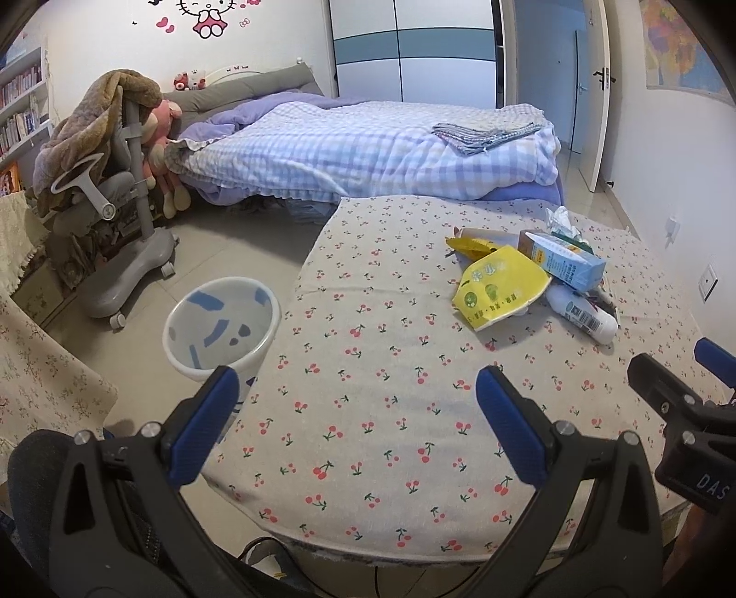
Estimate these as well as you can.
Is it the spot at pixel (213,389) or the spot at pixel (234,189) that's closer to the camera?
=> The spot at pixel (213,389).
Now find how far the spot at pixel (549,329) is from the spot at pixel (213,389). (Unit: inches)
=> 13.6 inches.
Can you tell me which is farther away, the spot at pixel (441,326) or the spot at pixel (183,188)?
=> The spot at pixel (183,188).
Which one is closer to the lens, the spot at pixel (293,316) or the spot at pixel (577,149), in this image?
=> The spot at pixel (293,316).
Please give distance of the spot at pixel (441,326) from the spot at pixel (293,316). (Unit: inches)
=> 7.1 inches.
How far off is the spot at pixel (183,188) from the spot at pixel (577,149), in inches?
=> 173.5 inches.
